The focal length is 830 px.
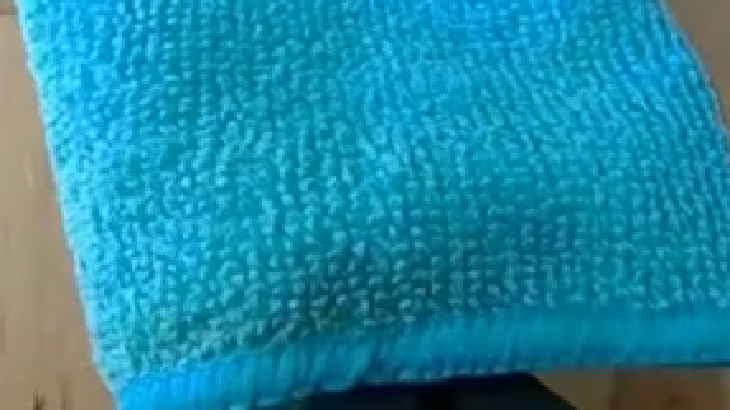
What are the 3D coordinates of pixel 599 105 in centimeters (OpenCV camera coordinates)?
(2.8, -1.2, 9.8)

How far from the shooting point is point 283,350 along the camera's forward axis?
8.4cm

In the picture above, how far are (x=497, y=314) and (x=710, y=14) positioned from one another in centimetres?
6.6

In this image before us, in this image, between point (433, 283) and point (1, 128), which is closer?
point (433, 283)

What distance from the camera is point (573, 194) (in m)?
0.093

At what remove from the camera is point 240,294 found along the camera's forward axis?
0.085m

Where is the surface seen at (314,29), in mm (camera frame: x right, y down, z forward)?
(-6, -21, 98)

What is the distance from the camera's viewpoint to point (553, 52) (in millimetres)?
100

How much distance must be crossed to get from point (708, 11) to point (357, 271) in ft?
0.241

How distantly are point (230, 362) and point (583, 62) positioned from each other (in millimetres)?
55

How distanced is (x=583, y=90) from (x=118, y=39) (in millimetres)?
55

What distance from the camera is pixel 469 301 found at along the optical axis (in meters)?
0.087

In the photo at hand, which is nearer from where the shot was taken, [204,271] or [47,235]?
[204,271]

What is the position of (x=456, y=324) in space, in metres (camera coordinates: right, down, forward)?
(0.010, 0.013, 0.087)

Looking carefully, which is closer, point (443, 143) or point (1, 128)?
point (443, 143)

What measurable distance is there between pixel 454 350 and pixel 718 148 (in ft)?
0.135

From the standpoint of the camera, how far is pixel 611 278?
91 millimetres

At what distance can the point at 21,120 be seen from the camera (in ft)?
0.372

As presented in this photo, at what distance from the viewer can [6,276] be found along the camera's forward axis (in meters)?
0.110

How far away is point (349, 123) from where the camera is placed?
0.306 feet

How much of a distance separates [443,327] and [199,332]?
25mm
